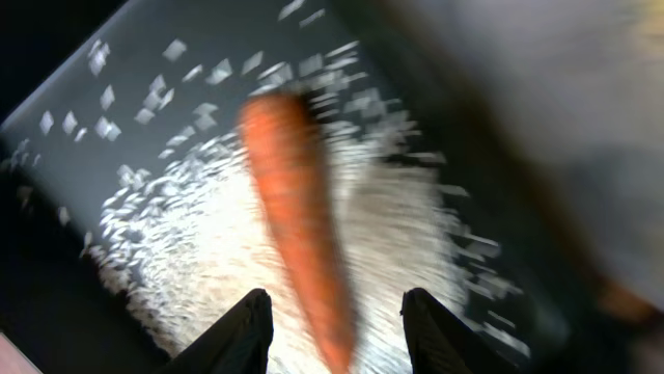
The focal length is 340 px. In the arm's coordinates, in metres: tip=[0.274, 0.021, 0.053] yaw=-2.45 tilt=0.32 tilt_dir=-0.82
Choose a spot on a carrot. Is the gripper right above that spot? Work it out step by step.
Carrot: pixel (280, 134)
Where the gripper would land: (333, 253)
Error right in the picture ~ -0.019 m
Error up in the picture ~ 0.049 m
Picture right, in the arm's axes = (cos(yaw), sin(yaw)) = (cos(-2.45), sin(-2.45)) = (-0.770, -0.638)
Picture up, in the arm's axes = (-sin(yaw), cos(yaw)) = (0.638, -0.770)
Move = error right * picture right + error up * picture up = -0.019 * (-0.770, -0.638) + 0.049 * (0.638, -0.770) = (0.046, -0.026) m
New position = tip + move = (0.274, 0.021) + (0.046, -0.026) = (0.320, -0.005) m
Length of the move = sqrt(0.046**2 + (-0.026)**2) = 0.053 m
Lined up (within 0.02 m)? 0.053 >= 0.02, so no
